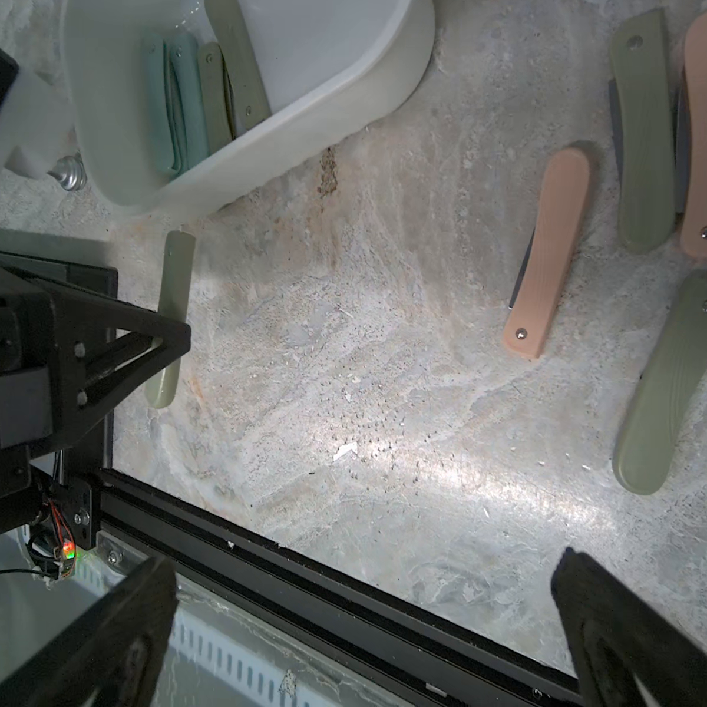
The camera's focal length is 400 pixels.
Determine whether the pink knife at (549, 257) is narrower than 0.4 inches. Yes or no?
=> No.
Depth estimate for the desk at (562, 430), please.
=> Relative to the camera, the desk at (562, 430) sits at a depth of 8.5 inches.
